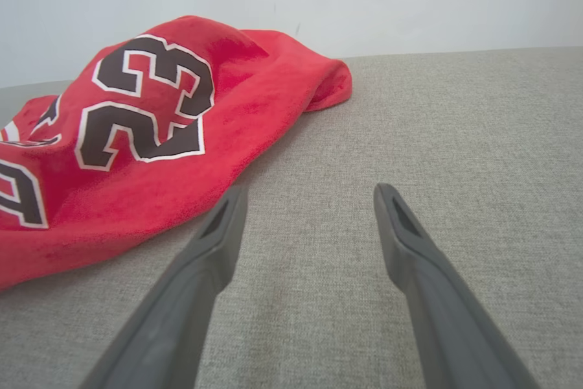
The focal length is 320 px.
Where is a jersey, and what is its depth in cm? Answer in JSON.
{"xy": [121, 141], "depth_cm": 17.5}
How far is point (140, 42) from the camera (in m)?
0.187
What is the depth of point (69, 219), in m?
0.160
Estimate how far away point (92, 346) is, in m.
0.139
